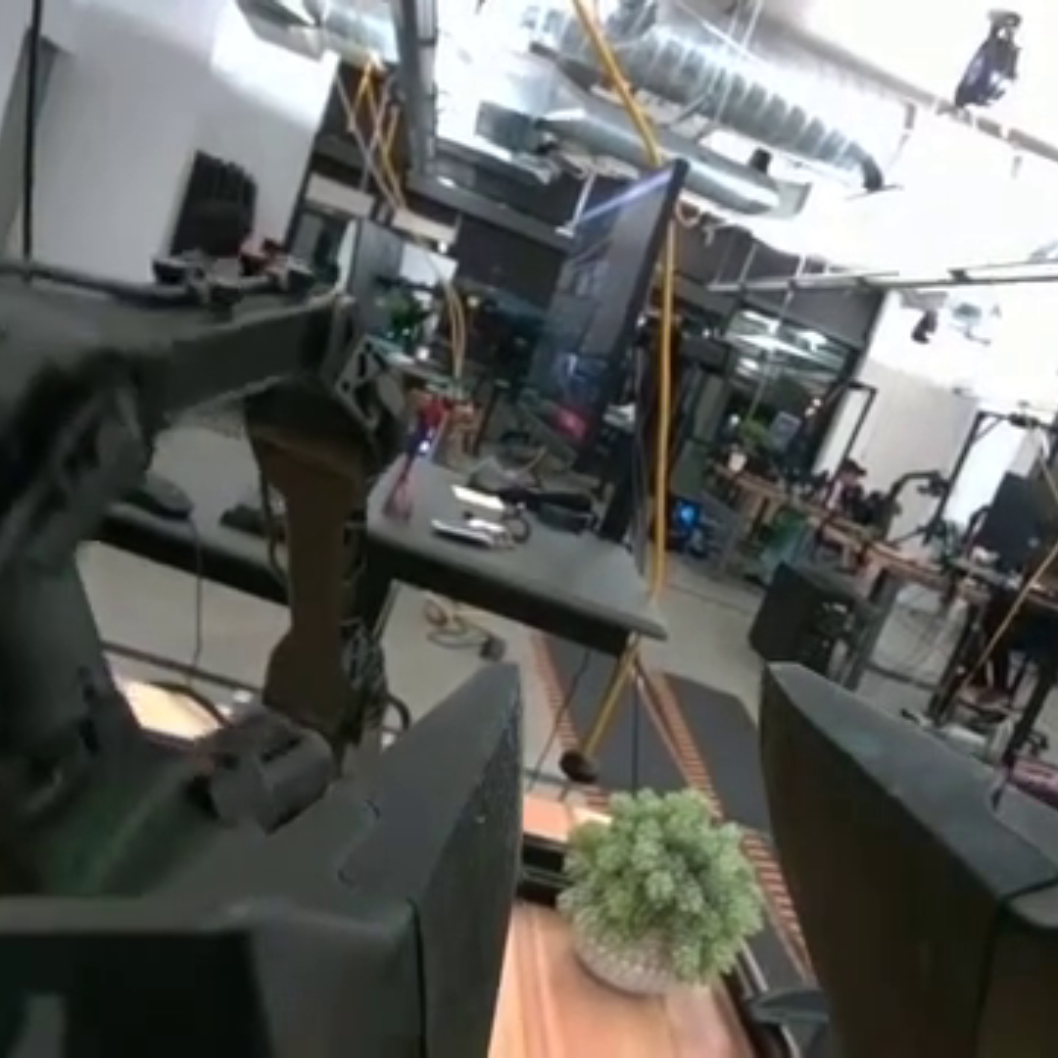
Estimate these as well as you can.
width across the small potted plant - 13.5 centimeters
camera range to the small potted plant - 64.3 centimeters
